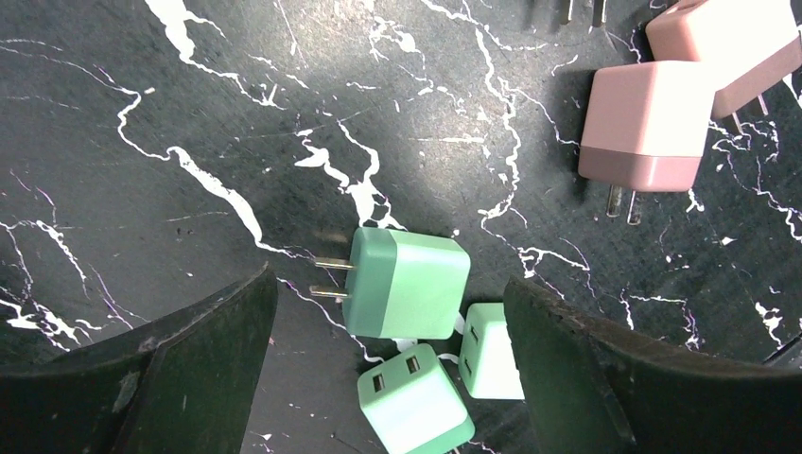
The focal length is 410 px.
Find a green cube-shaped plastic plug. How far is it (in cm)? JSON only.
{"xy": [410, 402], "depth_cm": 18.0}
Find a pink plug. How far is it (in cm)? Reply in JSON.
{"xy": [644, 134], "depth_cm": 14.5}
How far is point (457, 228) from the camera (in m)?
0.186
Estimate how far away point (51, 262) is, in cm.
16.0
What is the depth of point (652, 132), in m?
0.144
